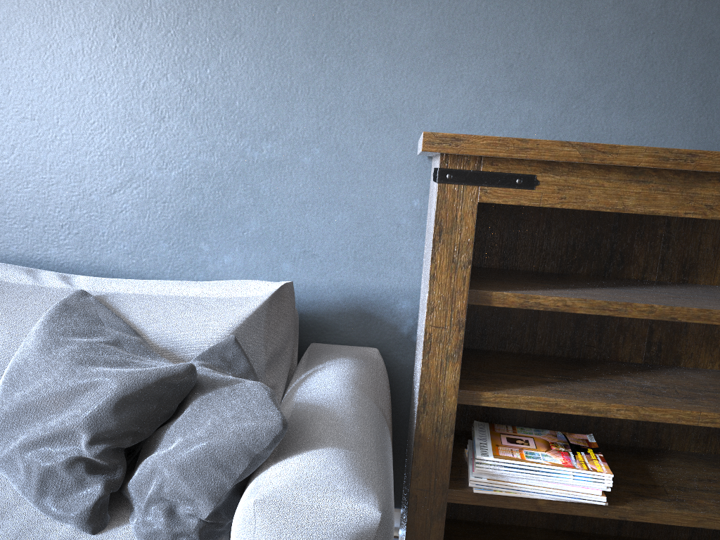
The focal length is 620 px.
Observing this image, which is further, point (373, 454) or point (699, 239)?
point (699, 239)

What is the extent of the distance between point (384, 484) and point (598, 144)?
758 mm

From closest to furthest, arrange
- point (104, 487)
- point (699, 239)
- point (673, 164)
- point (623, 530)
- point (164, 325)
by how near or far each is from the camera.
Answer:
point (104, 487), point (673, 164), point (164, 325), point (699, 239), point (623, 530)

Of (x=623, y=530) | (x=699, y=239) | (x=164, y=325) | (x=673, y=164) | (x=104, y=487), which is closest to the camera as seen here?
(x=104, y=487)

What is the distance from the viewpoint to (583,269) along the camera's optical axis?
5.51ft

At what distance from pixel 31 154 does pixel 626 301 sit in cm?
163

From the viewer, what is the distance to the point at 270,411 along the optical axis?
1.09 metres

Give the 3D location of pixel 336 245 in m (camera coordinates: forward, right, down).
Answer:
(1.76, -0.07, -0.10)

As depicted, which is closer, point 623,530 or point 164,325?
point 164,325

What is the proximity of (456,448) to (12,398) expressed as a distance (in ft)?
3.48

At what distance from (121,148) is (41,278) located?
1.41 feet

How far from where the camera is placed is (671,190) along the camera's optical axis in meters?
1.26

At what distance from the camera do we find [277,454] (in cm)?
113

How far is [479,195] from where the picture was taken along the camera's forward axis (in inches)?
50.9

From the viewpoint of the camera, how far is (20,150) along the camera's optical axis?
178 cm

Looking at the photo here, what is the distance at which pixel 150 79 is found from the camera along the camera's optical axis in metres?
1.72

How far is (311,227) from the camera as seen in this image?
176 cm

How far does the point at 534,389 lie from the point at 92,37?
1.49 metres

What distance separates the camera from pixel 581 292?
1.42m

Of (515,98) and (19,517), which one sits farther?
(515,98)

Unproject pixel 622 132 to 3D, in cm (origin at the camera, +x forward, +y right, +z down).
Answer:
(165, 70, -39)

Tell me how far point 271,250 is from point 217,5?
67 centimetres

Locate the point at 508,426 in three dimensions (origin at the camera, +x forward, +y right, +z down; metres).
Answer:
(1.64, 0.39, 0.38)
